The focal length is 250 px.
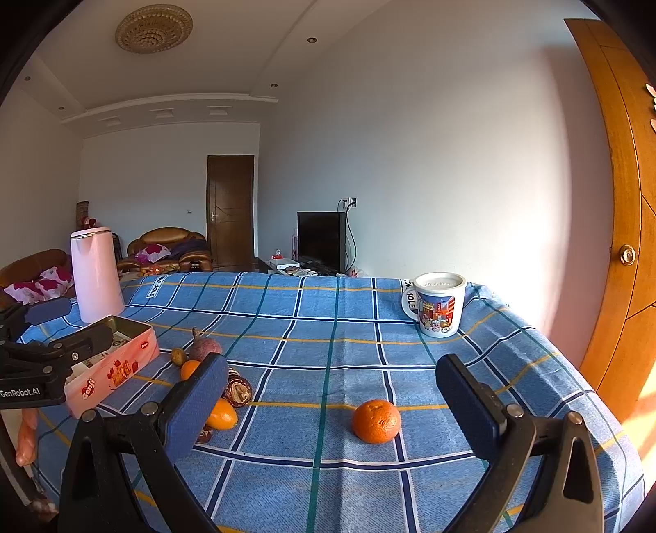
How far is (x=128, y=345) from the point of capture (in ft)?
0.86

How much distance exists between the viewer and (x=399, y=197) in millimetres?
1421

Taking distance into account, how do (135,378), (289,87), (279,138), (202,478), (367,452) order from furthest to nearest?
1. (279,138)
2. (289,87)
3. (135,378)
4. (367,452)
5. (202,478)

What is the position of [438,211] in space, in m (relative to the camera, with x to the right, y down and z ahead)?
(0.560, -0.370, 1.197)

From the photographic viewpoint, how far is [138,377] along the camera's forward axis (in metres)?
0.26

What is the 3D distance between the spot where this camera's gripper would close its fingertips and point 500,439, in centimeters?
9.3

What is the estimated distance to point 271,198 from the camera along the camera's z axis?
3614 millimetres

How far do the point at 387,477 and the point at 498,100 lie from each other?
1.33m

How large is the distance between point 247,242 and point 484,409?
482.6 centimetres

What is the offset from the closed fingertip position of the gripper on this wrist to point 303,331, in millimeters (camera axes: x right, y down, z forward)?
(-51, 49, 312)

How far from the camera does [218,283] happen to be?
1.805ft

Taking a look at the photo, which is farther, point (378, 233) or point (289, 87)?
point (289, 87)

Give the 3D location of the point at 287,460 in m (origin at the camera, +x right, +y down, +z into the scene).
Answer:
(-0.039, 0.157, 0.180)

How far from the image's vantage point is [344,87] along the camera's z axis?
1665 mm

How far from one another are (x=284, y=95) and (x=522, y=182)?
3415 mm

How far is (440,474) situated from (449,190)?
1243 millimetres

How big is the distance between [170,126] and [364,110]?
12.310ft

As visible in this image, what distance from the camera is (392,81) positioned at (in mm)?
1223

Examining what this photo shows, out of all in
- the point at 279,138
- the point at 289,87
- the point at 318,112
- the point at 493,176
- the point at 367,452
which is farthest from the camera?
the point at 279,138

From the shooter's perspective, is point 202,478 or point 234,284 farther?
point 234,284

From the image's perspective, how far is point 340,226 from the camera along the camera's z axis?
171.0cm

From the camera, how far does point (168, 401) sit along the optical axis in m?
0.07

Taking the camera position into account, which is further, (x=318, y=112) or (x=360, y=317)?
(x=318, y=112)

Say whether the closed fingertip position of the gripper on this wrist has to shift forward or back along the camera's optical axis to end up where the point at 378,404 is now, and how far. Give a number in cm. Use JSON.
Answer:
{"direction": "forward", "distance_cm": 9.0}

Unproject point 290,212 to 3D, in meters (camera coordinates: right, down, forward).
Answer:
(-0.491, -0.849, 2.969)

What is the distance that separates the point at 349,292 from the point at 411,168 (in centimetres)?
111.2

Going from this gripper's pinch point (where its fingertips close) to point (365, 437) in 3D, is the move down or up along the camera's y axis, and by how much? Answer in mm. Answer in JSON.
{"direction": "down", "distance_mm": 106}
